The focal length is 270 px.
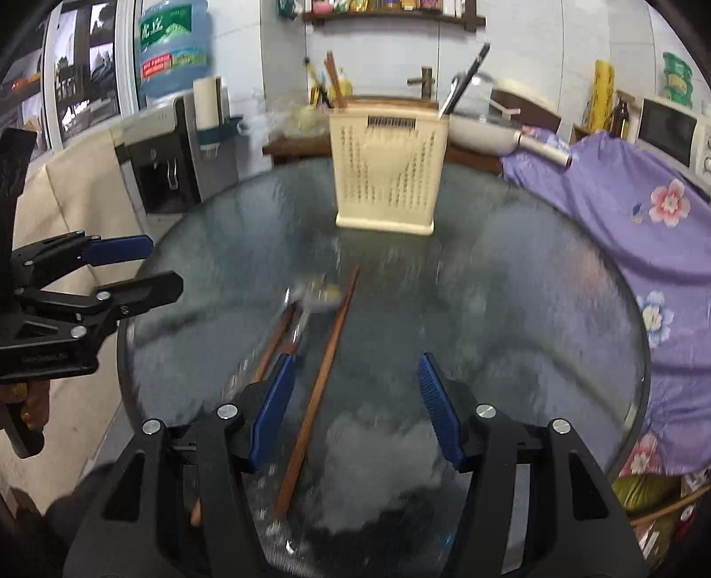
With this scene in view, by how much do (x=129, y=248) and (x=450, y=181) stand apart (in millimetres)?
568

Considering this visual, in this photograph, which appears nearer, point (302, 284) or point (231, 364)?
point (231, 364)

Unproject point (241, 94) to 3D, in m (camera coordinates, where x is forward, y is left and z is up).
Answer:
(0.754, 0.414, 0.700)

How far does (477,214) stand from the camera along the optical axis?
0.41 meters

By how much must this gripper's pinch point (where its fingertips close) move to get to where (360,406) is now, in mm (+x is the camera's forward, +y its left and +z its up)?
(56, -3, -50)

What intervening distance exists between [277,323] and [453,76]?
1.25 metres

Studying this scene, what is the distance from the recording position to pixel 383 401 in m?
0.19

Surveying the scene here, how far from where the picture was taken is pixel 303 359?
217mm

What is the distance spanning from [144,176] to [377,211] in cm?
95.8

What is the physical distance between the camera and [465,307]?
10.15 inches

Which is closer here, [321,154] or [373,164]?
[373,164]

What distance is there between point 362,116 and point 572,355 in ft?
1.12

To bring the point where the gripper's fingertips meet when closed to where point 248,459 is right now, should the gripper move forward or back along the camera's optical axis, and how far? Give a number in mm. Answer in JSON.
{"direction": "back", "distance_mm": 71}

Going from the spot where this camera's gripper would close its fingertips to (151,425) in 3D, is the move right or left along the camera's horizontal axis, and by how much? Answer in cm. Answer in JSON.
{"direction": "left", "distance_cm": 6.4}

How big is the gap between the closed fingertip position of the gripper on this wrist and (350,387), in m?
0.08

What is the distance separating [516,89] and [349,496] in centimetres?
119.4

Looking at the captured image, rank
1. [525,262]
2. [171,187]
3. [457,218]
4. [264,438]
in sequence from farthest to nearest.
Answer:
1. [171,187]
2. [457,218]
3. [525,262]
4. [264,438]

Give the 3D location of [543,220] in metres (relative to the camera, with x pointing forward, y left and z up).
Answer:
(0.412, -0.353, 0.124)

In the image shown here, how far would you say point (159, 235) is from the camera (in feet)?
2.92

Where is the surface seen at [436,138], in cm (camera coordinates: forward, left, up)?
(26.8, -9.2, 16.8)

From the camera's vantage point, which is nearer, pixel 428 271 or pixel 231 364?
pixel 231 364

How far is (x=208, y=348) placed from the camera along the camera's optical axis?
22.2 centimetres

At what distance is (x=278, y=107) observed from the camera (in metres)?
0.80

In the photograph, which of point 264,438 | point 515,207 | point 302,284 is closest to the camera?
point 264,438

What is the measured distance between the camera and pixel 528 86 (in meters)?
0.79

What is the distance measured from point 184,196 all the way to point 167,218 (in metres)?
0.13

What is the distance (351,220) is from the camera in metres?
0.37
